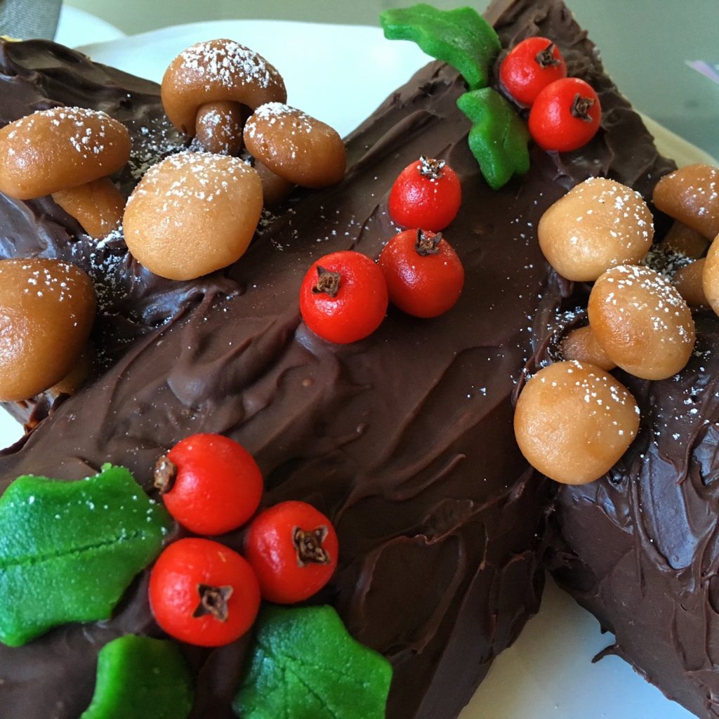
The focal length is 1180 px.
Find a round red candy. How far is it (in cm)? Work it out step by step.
Location: (203, 592)
Endpoints: (156, 561), (250, 625)
Size in the image = √((250 − 156)² + (625 − 561)²) = 114 px
True size ≈ 1.7 cm
Distance = focal length × true size / size in the image = 1180 × 1.7 / 114 = 17.6 cm
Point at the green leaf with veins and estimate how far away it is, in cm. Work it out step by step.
Location: (496, 136)
Endpoints: (479, 90), (510, 177)
Size in the image = √((510 − 479)² + (177 − 90)²) = 92 px
True size ≈ 2.0 cm
Distance = focal length × true size / size in the image = 1180 × 2.0 / 92 = 25.7 cm
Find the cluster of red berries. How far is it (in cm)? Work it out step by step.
Location: (218, 571)
Endpoints: (214, 434), (244, 632)
Size in the image = √((244 − 214)² + (632 − 434)²) = 200 px
True size ≈ 3.2 cm
Distance = focal length × true size / size in the image = 1180 × 3.2 / 200 = 18.9 cm
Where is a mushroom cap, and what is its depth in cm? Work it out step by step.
Location: (192, 214)
Endpoints: (130, 251), (258, 175)
Size in the image = √((258 − 130)² + (251 − 175)²) = 149 px
True size ≈ 2.8 cm
Distance = focal length × true size / size in the image = 1180 × 2.8 / 149 = 22.2 cm
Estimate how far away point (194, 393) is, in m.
0.214
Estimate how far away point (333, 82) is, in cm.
36.1
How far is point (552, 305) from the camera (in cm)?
23.8
